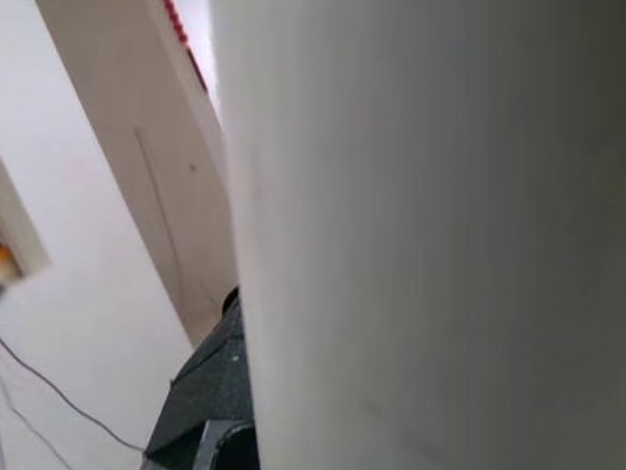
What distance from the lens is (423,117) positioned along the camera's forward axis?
43mm

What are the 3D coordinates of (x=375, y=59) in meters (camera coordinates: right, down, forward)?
(0.005, -0.014, 0.044)

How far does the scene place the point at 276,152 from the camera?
0.05m

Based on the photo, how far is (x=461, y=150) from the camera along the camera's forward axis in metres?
0.04

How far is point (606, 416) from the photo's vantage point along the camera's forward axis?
5.3cm

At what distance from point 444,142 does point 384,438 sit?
0.106 feet

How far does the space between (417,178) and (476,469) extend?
0.105 feet

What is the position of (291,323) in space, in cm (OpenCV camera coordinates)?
(-0.2, 0.9, 5.8)

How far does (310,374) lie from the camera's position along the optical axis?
0.195ft

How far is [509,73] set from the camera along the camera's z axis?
0.04 metres

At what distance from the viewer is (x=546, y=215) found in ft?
0.14

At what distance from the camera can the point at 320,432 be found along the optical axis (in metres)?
0.06

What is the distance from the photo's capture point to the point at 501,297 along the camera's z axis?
0.05 meters

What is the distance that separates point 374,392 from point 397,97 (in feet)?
0.10

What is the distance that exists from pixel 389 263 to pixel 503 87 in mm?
18

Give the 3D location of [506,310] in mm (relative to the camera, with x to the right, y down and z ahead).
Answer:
(17, 7, 48)

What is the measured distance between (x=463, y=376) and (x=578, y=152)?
23 millimetres
